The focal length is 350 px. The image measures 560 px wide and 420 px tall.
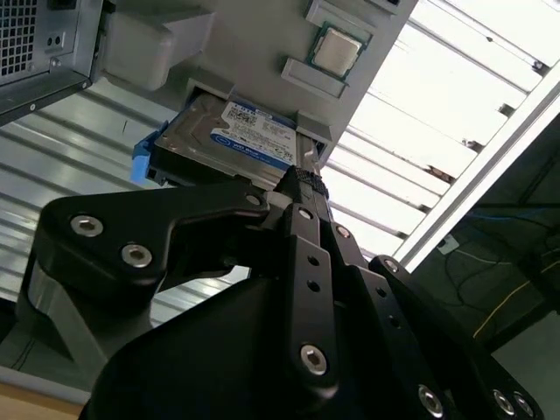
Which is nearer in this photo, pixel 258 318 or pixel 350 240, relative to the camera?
pixel 258 318

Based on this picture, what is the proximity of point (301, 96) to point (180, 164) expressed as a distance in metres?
0.160

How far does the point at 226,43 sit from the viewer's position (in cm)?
28.8

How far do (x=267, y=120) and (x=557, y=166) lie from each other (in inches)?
52.33

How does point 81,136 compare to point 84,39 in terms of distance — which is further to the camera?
point 81,136

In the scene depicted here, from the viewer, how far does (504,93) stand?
0.309 metres

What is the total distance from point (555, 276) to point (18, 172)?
169.3 cm

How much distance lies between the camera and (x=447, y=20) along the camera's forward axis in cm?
28.0

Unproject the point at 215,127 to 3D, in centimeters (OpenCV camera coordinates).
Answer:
(-4.1, -5.2, 22.6)

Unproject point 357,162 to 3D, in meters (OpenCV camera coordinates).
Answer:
(0.079, -0.045, 0.348)

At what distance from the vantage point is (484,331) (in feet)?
5.452

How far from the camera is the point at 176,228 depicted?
0.297 ft

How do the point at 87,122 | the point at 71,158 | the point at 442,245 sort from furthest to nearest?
1. the point at 442,245
2. the point at 71,158
3. the point at 87,122

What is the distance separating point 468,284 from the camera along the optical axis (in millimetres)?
1496

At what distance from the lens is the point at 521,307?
5.142 ft

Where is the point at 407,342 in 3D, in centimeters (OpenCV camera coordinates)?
(3.0, 3.2, 8.0)

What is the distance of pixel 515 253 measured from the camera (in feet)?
4.548

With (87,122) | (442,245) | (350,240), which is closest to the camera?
(350,240)

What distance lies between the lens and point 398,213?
0.379 meters

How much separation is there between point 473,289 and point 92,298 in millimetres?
1730

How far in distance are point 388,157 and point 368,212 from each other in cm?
6.6

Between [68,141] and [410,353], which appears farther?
[68,141]
